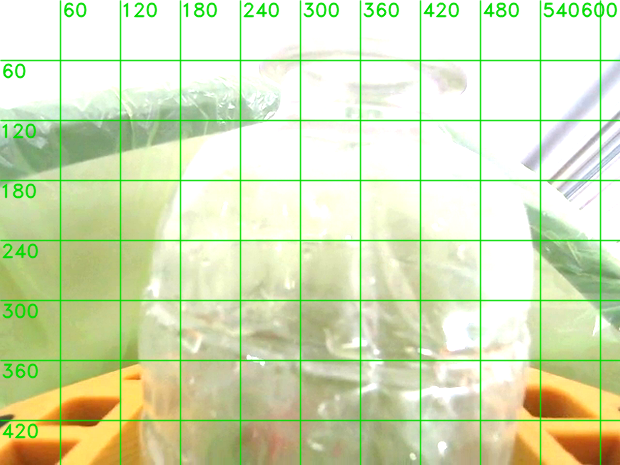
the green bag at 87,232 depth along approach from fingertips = 7.7 centimetres
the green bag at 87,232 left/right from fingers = 9.7 centimetres left
